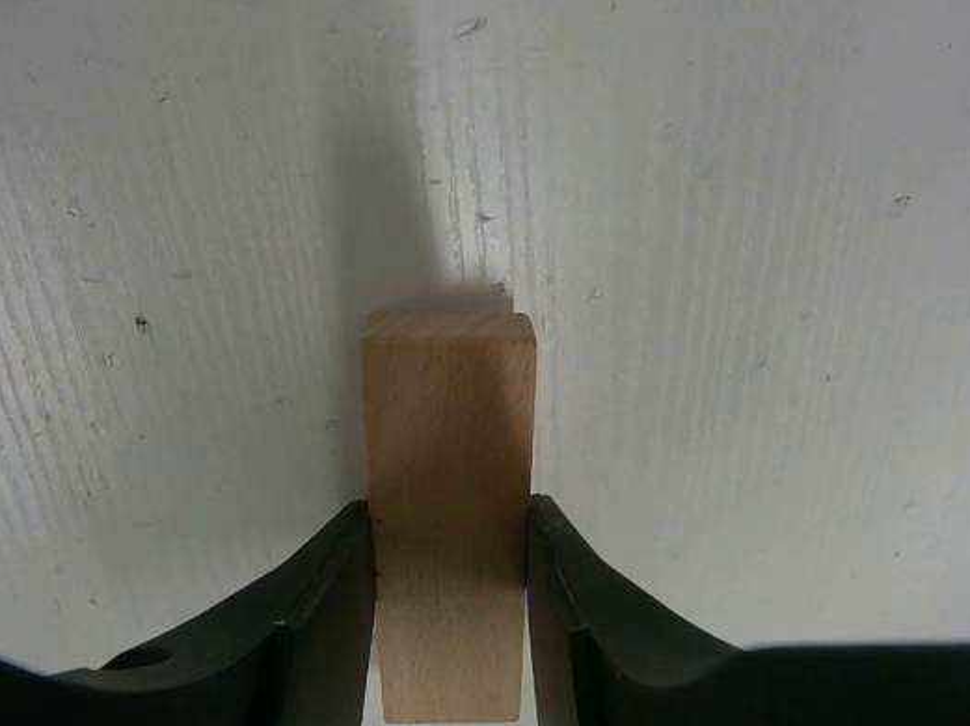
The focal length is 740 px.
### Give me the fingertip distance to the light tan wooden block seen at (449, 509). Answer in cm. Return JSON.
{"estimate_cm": 1.9}

